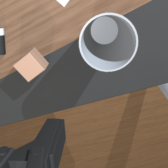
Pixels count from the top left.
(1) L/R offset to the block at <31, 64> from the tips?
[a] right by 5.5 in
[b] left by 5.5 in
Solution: b
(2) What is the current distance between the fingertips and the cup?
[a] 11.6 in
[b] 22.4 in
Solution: a
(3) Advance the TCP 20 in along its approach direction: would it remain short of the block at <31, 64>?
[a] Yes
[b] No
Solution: b
